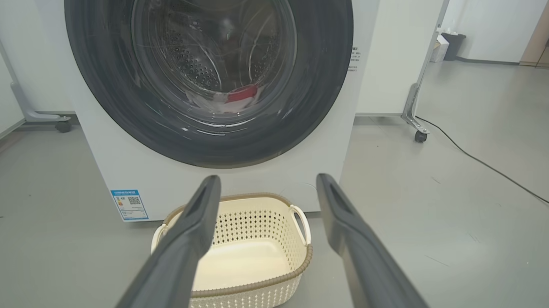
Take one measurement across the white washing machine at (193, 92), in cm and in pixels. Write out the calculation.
Actual size: about 56.2 cm
Edge pixels: (68, 92), (358, 92)
Size in the image = 358 - 68 = 290 px
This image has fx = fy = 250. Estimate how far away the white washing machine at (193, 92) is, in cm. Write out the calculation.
Depth = focal length * actual size / size in the image = 250 * 56.2 / 290 = 48.4 cm
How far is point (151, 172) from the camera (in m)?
0.560
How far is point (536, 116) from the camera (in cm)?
155.6
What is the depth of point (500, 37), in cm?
280.4
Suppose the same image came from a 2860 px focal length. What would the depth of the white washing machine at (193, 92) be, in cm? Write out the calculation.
Depth = focal length * actual size / size in the image = 2860 * 56.2 / 290 = 554.2 cm
